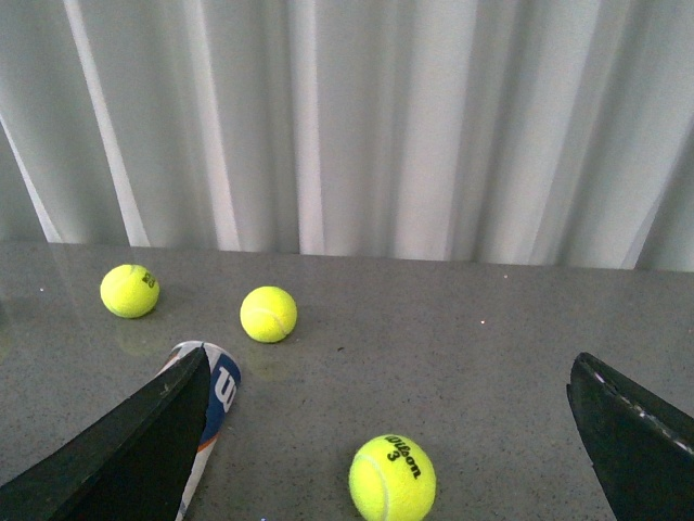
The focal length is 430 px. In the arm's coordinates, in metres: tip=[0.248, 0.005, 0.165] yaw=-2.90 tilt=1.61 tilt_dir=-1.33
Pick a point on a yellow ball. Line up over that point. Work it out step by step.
Yellow ball: pixel (392, 472)
Where the gripper would land: below the image
Offset right in the image ≈ 0.020 m
Offset up in the image ≈ 0.133 m
Image right, in the arm's axes = (cos(yaw), sin(yaw)) = (cos(-2.90), sin(-2.90)) = (-0.971, -0.239)
Image up, in the arm's axes = (-sin(yaw), cos(yaw)) = (0.239, -0.971)
Move = offset right · image right + offset up · image up = 0.020 · (-0.971, -0.239) + 0.133 · (0.239, -0.971) = (0.012, -0.134) m
Target = tip + move = (0.248, 0.005) + (0.012, -0.134) = (0.260, -0.129) m
Length of the move = √(0.012² + (-0.134)²) = 0.135 m
Already lined up (within 0.02 m)? 0.135 ≥ 0.02, so no
